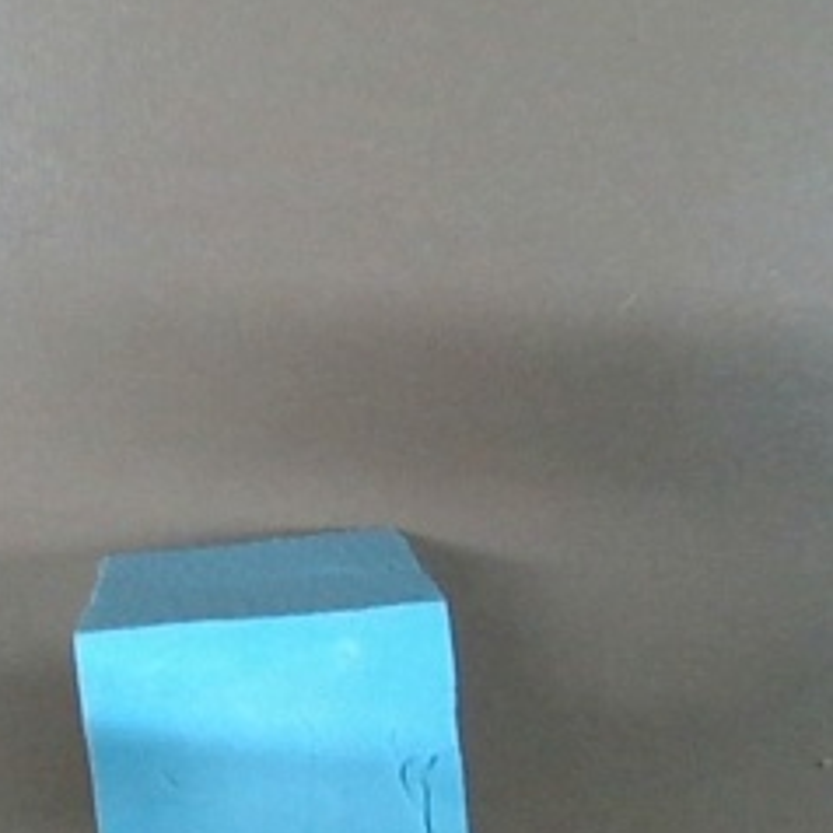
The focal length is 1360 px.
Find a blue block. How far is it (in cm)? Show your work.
Location: (264, 677)
Endpoints: (92, 778), (457, 740)
Apparent size = sqrt((457 - 92)**2 + (778 - 740)**2) = 367 px
True size ~ 5.7 cm
Depth = focal length * true size / apparent size = 1360 * 5.7 / 367 = 21.1 cm
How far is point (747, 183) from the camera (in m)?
0.264
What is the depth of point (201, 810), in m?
0.209
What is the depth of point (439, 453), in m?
0.268
